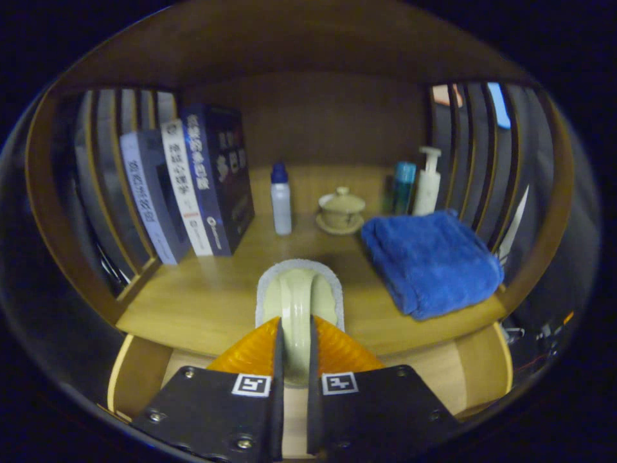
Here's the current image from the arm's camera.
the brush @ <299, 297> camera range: 14.0 cm
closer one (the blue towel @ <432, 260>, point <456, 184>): the blue towel @ <432, 260>
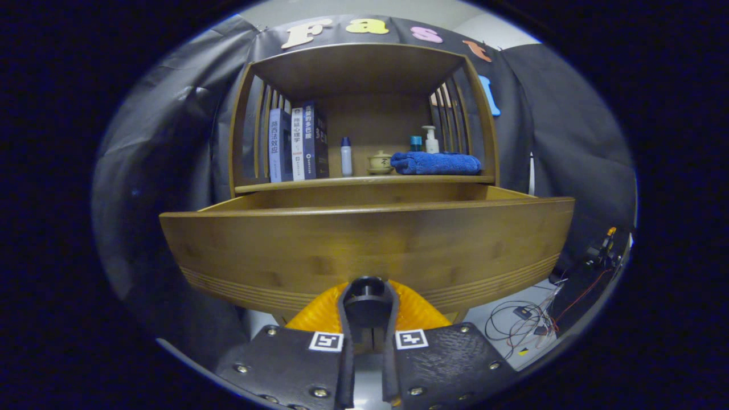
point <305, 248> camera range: 13.4 cm
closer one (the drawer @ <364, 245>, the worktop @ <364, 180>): the drawer
